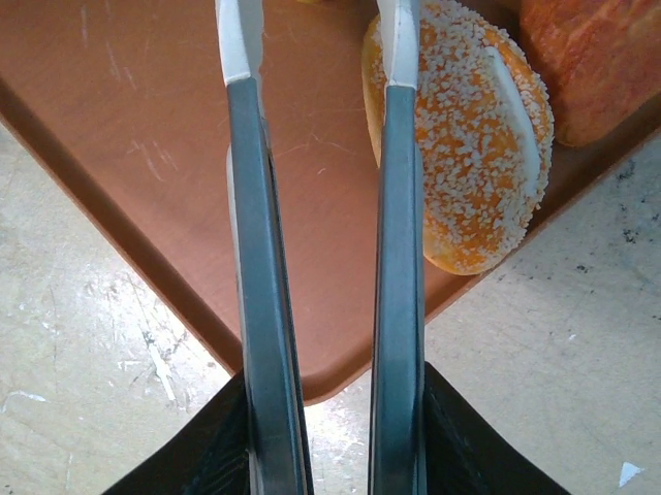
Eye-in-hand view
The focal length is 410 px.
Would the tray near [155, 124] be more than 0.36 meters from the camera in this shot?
No
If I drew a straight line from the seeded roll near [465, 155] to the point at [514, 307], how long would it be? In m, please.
0.096 meters
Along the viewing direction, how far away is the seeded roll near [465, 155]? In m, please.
0.135 meters
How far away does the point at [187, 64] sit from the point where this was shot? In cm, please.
18.8 centimeters
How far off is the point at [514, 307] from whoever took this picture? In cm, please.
19.5 centimeters
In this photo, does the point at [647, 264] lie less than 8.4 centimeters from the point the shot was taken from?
No
